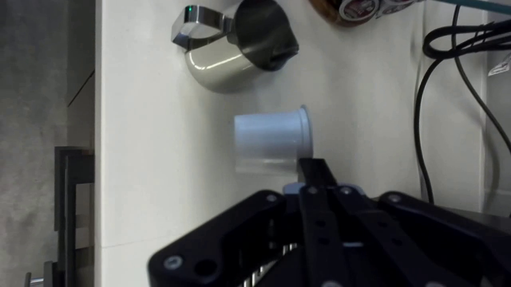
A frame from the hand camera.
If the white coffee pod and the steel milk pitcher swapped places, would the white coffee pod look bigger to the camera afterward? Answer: No
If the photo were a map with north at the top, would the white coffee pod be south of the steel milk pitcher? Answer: Yes
